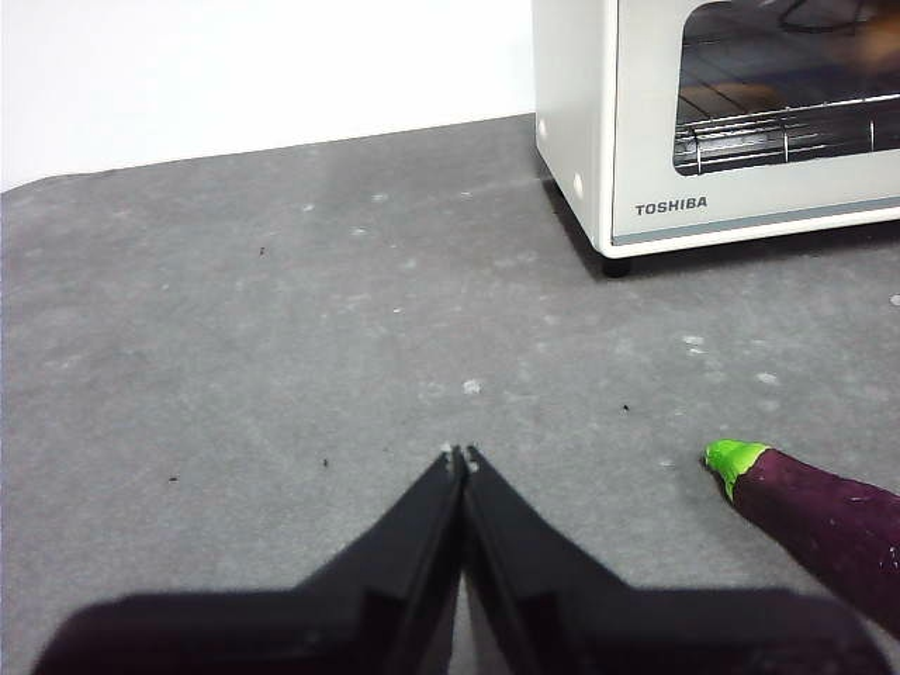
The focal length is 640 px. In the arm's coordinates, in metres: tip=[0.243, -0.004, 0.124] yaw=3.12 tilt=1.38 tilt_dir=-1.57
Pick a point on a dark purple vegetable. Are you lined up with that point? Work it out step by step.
Dark purple vegetable: at (836, 523)
Where the gripper would land if it went straight down: below the picture
Error right in the picture ≈ 0.116 m
Error up in the picture ≈ 0.063 m
Picture right, in the arm's axes = (cos(yaw), sin(yaw)) = (cos(3.12), sin(3.12)) = (-1.000, 0.022)
Picture up, in the arm's axes = (-sin(yaw), cos(yaw)) = (-0.022, -1.000)
Move = error right × picture right + error up × picture up = 0.116 × (-1.000, 0.022) + 0.063 × (-0.022, -1.000) = (-0.117, -0.060) m
Target = tip + move = (0.243, -0.004) + (-0.117, -0.060) = (0.126, -0.064) m
Length of the move = √((-0.117)² + (-0.060)²) = 0.131 m
Lined up (within 0.02 m)? 0.131 ≥ 0.02, so no
